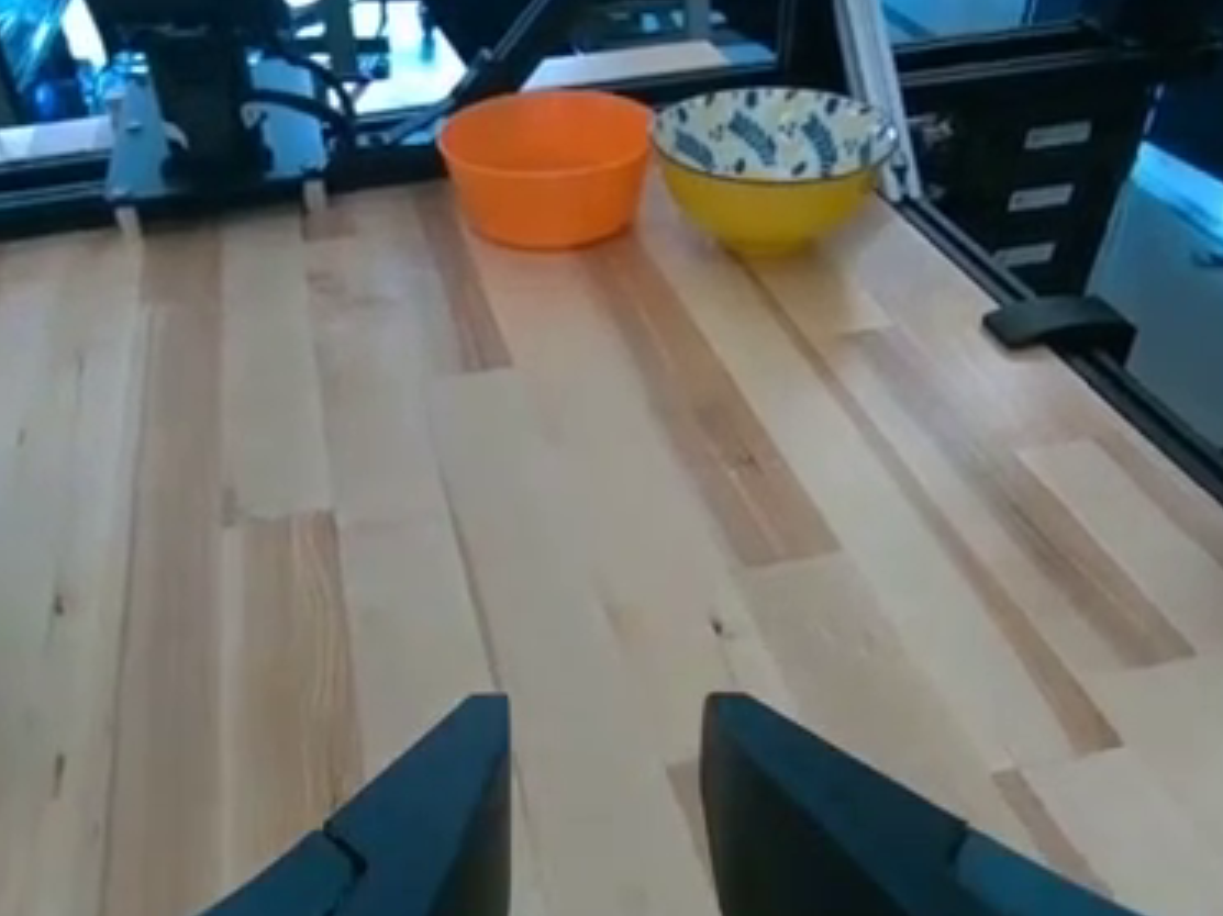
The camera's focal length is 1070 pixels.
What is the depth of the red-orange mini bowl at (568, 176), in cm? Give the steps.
Physical size ≈ 10.1 cm
Opposite edges: (449, 169), (644, 169)
Size in the image = 644 − 449 = 195 px
Depth = focal length × physical size / size in the image = 1070 × 10.1 / 195 = 55.4 cm
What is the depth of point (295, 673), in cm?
35.3
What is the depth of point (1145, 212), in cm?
243.0
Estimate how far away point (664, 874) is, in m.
0.291
